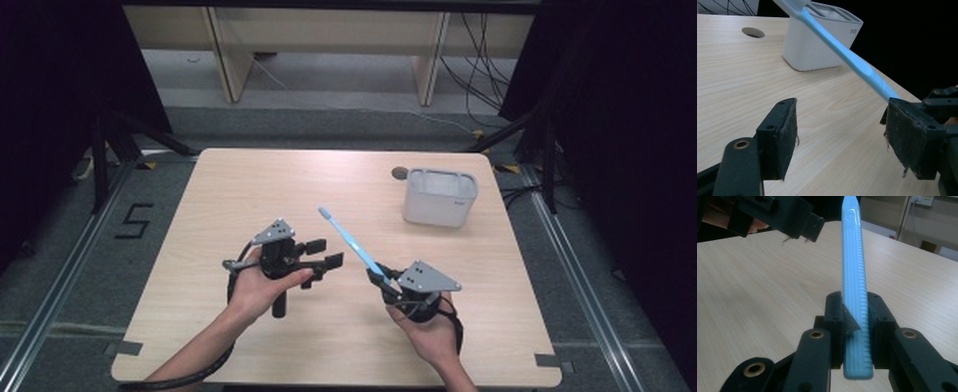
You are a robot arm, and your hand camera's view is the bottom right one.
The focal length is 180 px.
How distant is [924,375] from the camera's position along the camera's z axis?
0.05 meters

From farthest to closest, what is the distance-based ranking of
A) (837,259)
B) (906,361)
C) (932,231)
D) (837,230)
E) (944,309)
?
(932,231) → (837,230) → (837,259) → (944,309) → (906,361)

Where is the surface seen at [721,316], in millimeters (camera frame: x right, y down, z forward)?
(-139, 29, 237)

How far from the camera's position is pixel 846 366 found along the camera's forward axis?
76mm

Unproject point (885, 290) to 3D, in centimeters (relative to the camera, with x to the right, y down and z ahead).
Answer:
(10.0, -0.6, 30.0)

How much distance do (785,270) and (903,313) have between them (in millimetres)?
221

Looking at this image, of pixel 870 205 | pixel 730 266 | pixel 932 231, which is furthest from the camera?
pixel 870 205

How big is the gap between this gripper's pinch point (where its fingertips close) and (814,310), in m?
0.15

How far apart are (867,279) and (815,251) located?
0.15 m

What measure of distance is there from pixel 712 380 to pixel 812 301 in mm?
148

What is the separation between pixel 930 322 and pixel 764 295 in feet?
0.81

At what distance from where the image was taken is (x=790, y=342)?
20.7cm

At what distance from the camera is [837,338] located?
7.3 cm

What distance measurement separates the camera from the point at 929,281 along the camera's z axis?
0.33m

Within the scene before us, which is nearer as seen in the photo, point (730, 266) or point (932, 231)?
point (730, 266)

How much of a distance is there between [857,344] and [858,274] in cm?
3.6

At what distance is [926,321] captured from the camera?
0.24m

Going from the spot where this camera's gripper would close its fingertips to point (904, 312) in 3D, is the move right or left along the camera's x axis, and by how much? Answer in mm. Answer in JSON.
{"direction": "right", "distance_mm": 100}

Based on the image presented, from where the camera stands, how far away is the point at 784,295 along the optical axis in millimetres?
278

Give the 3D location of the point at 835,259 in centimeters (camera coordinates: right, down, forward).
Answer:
(1.9, -7.6, 38.8)

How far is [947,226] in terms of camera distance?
4.456 ft

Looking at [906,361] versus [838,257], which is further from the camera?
[838,257]

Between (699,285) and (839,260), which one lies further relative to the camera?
(839,260)

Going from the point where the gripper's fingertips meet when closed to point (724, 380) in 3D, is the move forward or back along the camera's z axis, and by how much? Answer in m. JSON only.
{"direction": "forward", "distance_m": 0.058}

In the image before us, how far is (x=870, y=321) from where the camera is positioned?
81 millimetres

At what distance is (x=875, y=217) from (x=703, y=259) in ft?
5.72

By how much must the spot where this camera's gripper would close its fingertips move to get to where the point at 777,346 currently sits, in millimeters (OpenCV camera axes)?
(-70, 53, 90)
